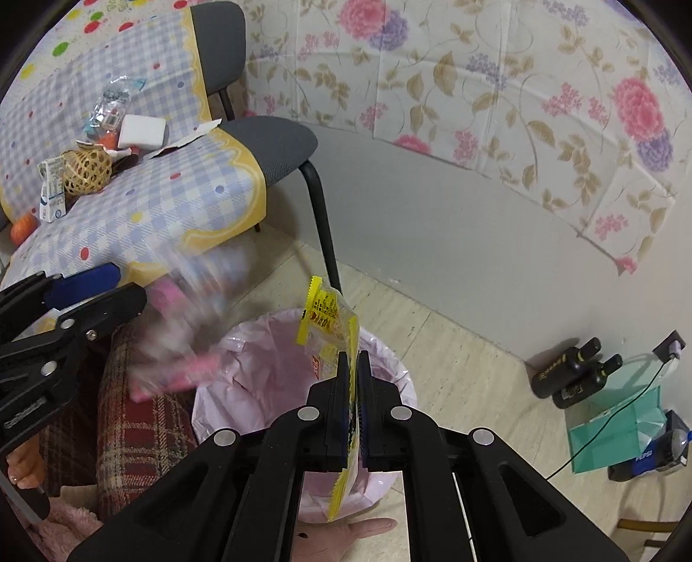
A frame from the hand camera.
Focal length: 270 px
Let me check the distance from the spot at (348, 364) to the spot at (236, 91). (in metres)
Looks like 0.847 m.
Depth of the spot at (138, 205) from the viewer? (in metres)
Around 0.220 m.
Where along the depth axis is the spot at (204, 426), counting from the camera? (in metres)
I'd estimate 0.268 m.
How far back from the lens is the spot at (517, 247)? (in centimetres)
45.0 cm, roughly.
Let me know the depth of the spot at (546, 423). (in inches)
Roughly 20.1 in.
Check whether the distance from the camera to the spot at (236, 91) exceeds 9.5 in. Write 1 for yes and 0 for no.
1
